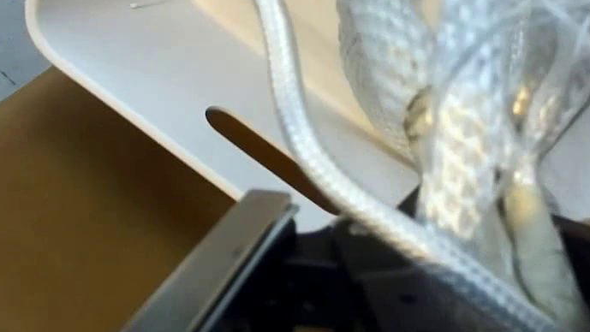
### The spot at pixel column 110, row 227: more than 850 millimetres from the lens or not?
No.

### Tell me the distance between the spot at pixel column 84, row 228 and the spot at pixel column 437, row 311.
It's about 279 millimetres.

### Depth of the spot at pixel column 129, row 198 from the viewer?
Roughly 368 millimetres.

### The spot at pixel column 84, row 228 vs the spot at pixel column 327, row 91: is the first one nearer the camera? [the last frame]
Yes.

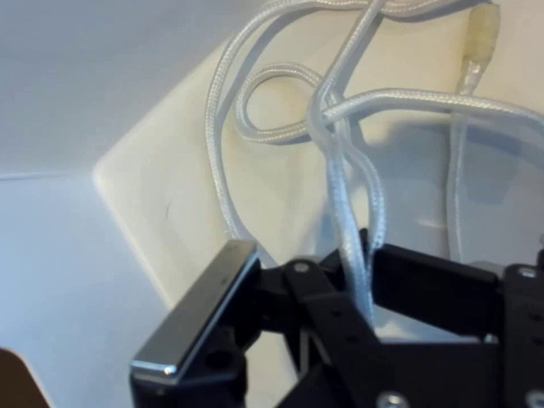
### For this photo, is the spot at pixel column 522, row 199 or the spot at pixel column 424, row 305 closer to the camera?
the spot at pixel column 424, row 305

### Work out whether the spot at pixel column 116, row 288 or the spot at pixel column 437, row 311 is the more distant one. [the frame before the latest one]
That would be the spot at pixel column 116, row 288.

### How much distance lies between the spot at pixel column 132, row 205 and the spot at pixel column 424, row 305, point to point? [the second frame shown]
About 204 millimetres.

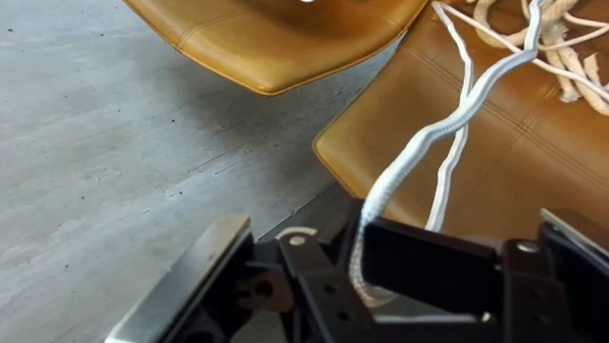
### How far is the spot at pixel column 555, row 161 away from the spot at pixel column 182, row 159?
About 543 millimetres.

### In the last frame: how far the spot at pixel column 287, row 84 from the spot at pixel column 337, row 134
Straight line: 90 millimetres.

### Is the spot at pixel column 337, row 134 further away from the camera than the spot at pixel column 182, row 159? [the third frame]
No.

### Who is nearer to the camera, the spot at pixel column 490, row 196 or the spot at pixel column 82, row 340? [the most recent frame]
Pretty sure it's the spot at pixel column 82, row 340.

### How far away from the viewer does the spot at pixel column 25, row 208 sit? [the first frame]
It's about 333 millimetres away.

